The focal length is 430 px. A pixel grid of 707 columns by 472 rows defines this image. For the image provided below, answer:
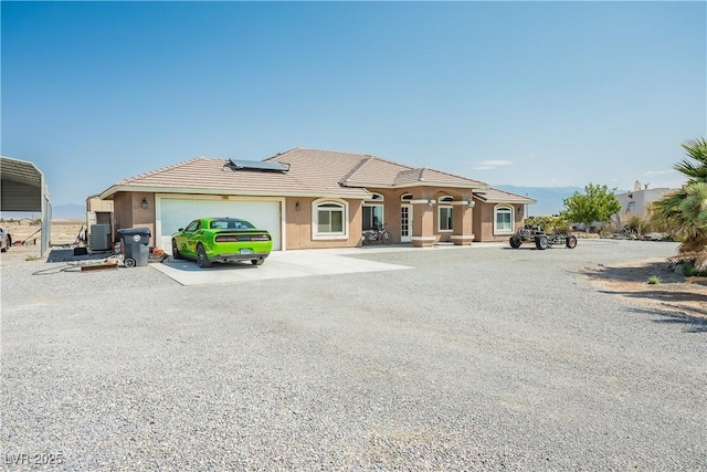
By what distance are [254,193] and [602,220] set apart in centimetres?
3238

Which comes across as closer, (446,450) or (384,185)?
(446,450)

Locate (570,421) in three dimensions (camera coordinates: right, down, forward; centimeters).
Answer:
(176, 151, 346)

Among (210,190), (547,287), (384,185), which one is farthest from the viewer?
(384,185)

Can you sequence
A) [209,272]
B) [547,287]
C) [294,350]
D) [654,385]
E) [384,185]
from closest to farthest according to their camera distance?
[654,385] → [294,350] → [547,287] → [209,272] → [384,185]

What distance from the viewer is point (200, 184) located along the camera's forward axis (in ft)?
58.0

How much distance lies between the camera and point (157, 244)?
1680cm

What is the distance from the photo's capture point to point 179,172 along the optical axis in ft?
59.4

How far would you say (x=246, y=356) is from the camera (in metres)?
5.03

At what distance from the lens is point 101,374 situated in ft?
14.6

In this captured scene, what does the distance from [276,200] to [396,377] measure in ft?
52.9

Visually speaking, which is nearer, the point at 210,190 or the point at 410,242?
the point at 210,190

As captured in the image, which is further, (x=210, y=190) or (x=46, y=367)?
(x=210, y=190)

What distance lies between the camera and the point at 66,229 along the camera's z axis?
50156mm

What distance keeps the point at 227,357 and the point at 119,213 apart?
17479mm

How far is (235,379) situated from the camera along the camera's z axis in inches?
169

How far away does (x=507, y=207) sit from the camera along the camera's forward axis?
2892 cm

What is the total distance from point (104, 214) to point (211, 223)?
1524 centimetres

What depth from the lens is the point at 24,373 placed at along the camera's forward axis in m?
4.49

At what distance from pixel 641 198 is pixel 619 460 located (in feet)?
199

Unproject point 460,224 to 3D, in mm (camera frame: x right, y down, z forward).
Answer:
(6148, -637, 24547)

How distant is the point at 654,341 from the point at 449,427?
4.08 m

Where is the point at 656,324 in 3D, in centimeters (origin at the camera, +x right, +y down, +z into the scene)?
(472, 138, 662)
